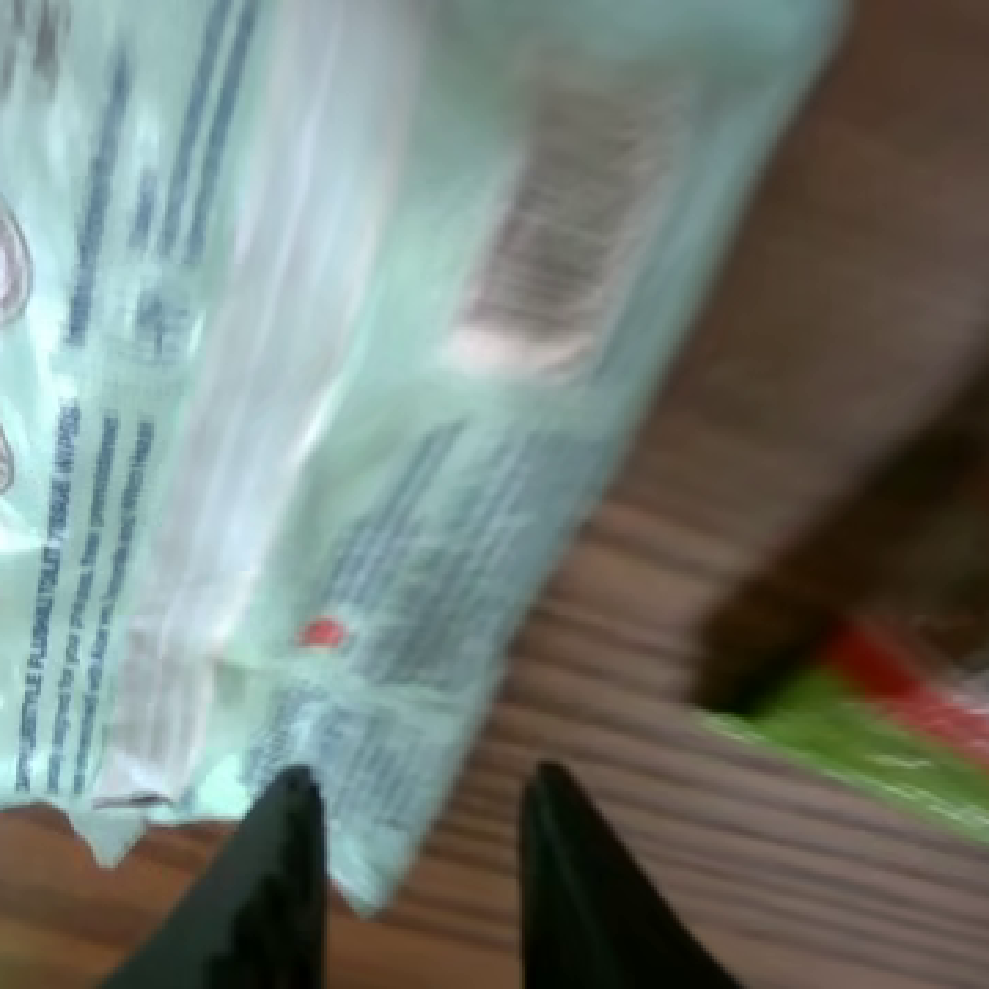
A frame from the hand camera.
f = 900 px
<question>Which side would I find the barcode @ column 531, row 328 on relative to my fingers, left or right?</question>
<answer>Right.</answer>
<question>The barcode @ column 531, row 328 — how far ahead of the fingertips along the approach axis, in centimeters? No need to be exact.</question>
<answer>Roughly 3 cm.</answer>
<question>From the wrist cam's point of view, where is the packet @ column 344, row 229 relative to the gripper's aim, horizontally and vertically, in centimeters? No need to be exact.</question>
<answer>1 cm to the left; 6 cm up.</answer>
<question>How far forward along the gripper's axis does the packet @ column 344, row 229 sit relative to the gripper's fingertips, in centimeters? No need to be exact.</question>
<answer>Roughly 3 cm.</answer>
<question>Given the wrist camera frame, should the end effector be moved up or down to point directly at the barcode @ column 531, row 328?</question>
<answer>Up.</answer>
